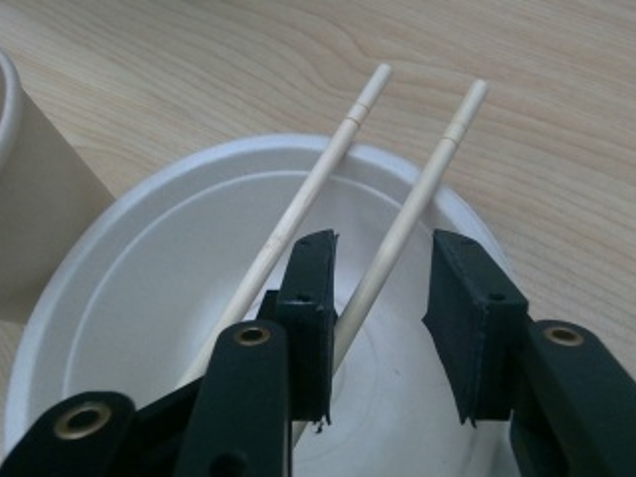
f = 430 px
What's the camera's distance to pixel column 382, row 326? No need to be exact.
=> roughly 158 mm
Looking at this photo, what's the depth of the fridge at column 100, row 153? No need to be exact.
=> not found
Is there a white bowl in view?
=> yes
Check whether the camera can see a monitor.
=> no
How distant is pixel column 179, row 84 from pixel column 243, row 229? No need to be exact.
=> roughly 111 mm
